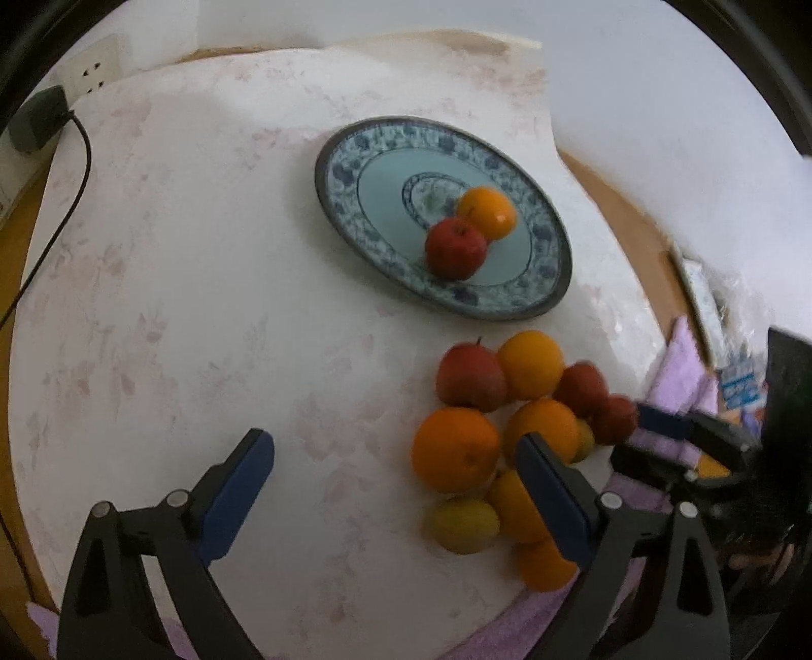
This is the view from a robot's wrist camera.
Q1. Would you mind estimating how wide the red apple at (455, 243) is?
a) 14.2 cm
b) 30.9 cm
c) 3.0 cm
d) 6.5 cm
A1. c

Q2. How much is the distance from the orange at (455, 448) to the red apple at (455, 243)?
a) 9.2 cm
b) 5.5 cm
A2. a

